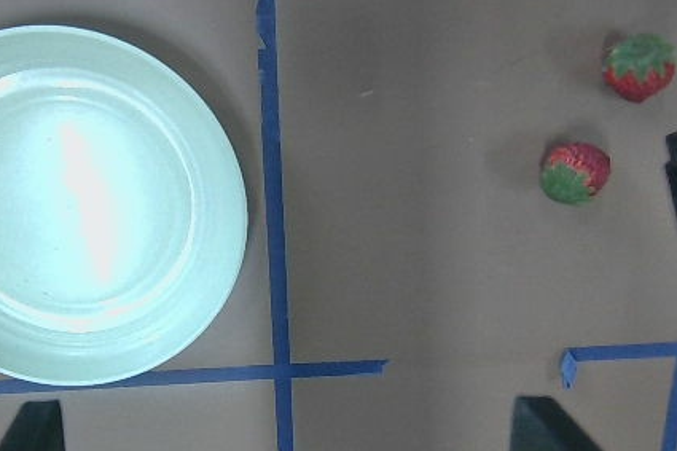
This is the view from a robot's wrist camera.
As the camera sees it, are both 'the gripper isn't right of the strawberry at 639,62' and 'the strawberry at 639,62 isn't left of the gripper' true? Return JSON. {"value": "yes"}
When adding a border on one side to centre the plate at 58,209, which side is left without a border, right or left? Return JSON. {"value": "right"}
